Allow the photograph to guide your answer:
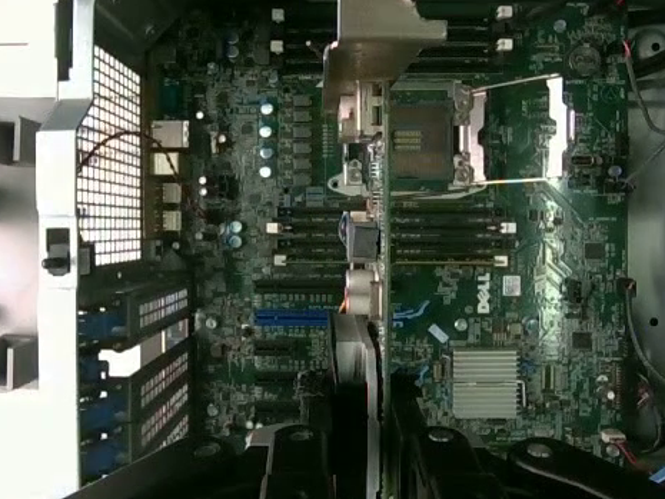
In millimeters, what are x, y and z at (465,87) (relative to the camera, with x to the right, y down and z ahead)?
(86, -105, 362)

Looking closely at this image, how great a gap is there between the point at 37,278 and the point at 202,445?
349 millimetres

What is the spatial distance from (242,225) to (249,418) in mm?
129

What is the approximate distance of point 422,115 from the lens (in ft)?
1.20

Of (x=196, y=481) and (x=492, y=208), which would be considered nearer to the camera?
(x=196, y=481)

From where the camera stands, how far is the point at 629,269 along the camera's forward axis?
1.240ft

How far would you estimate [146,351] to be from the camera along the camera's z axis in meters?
0.30

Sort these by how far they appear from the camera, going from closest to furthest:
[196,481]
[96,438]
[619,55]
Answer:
[196,481] → [96,438] → [619,55]

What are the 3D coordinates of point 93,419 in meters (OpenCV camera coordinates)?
(-0.109, 0.078, 0.257)

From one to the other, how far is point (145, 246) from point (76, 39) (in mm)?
136

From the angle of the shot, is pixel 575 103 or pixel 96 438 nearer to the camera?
pixel 96 438

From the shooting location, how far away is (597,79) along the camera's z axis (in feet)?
1.18

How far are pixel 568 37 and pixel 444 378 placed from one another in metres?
0.24

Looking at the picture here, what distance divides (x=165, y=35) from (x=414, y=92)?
0.532 feet

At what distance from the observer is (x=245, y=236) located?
37.5 cm

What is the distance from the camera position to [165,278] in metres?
0.33

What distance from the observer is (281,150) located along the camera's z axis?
37.1 cm

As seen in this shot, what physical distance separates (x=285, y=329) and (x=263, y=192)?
0.09 m

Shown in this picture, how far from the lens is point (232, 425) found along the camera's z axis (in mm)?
380

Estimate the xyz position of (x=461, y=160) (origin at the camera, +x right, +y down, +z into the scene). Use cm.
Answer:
(8.3, -5.8, 36.4)

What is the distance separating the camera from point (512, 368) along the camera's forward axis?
0.37 m

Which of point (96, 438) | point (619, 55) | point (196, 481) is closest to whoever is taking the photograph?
point (196, 481)

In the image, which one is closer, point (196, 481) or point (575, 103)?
point (196, 481)
